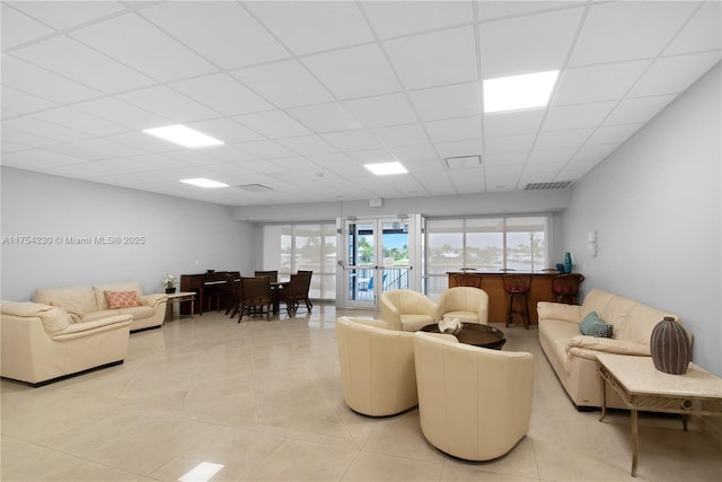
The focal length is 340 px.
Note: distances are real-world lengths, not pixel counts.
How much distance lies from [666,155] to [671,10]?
1.83 metres

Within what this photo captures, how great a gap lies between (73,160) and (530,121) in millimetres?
6208

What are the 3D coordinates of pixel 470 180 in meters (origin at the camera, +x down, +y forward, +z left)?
(-1.13, 6.33, -2.04)

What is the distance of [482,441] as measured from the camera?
2.30 m

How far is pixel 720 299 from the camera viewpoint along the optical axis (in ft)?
8.29

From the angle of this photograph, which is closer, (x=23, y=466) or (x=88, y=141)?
(x=23, y=466)

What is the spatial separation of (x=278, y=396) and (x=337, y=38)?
3262 mm

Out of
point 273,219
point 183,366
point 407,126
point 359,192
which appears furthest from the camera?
point 273,219

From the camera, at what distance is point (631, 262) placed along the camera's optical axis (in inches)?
159

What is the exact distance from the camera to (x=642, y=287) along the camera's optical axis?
3771mm

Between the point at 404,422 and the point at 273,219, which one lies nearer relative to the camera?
the point at 404,422

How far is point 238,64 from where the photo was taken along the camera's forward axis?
8.30ft

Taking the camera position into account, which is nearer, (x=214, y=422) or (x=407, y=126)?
(x=214, y=422)

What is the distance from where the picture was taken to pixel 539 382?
3.84 metres

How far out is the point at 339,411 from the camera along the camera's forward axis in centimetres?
316

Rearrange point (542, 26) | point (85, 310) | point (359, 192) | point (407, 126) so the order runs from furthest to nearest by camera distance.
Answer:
point (359, 192)
point (85, 310)
point (407, 126)
point (542, 26)

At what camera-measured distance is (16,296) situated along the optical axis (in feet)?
17.5

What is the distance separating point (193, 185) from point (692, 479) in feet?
25.3

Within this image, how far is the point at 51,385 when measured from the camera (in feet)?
12.5

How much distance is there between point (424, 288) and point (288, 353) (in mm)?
4777

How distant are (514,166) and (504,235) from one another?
3376 millimetres

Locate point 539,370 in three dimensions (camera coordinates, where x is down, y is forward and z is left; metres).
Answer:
(1.60, 4.20, -2.20)

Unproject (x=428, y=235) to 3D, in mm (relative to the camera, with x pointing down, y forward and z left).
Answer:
(-150, 9055, -1784)
